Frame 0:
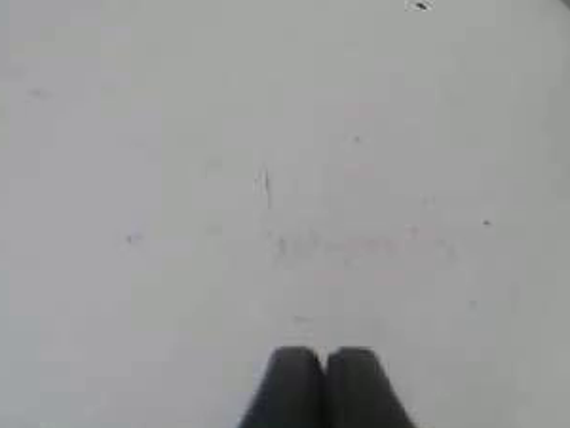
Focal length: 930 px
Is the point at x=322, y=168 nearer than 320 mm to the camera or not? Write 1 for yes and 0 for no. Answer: 1
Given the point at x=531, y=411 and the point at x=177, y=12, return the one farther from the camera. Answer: point at x=177, y=12
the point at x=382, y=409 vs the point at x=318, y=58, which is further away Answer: point at x=318, y=58
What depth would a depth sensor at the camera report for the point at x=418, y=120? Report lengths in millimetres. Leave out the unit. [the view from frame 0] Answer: 246
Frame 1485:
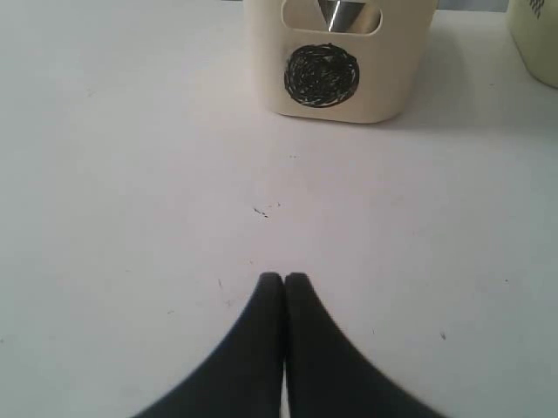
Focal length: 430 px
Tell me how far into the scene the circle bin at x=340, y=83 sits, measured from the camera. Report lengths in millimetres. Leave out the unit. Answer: 384
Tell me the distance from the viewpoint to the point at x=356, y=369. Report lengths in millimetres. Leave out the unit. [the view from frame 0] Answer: 109
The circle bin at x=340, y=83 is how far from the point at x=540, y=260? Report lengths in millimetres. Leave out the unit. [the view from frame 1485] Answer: 209
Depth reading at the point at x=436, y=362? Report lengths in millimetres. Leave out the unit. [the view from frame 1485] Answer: 244
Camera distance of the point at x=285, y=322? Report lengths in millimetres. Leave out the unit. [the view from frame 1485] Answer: 92
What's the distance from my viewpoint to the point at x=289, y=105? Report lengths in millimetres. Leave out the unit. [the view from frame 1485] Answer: 417
